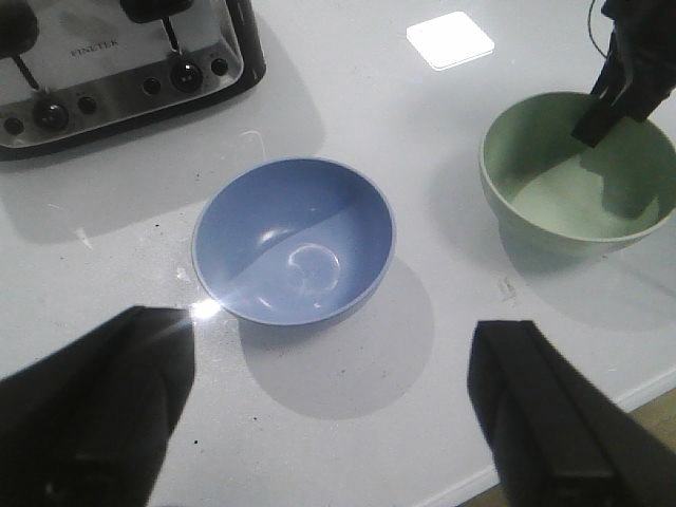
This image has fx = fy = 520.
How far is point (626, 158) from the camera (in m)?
0.388
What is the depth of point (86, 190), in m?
0.446
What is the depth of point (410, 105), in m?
0.483
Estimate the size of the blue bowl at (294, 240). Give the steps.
Real size ≈ 13.2 cm
Edges: (193, 241), (393, 241)
Apparent size = 393 − 193 = 200 px
